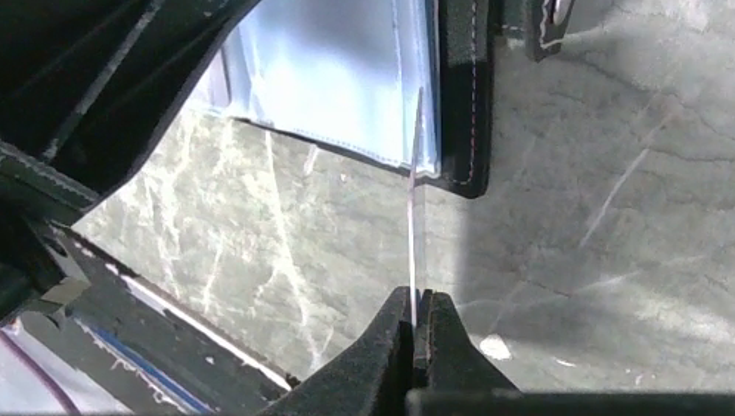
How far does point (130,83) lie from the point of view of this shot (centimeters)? 15.1 centimeters from the camera.
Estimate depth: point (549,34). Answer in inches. Approximately 5.2 inches.
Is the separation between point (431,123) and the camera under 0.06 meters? nope
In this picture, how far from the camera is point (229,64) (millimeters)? About 197 millimeters from the camera.
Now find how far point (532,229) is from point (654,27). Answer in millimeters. Somewhere around 59 millimeters.
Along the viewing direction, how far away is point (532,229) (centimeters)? Maybe 16.1 centimeters.
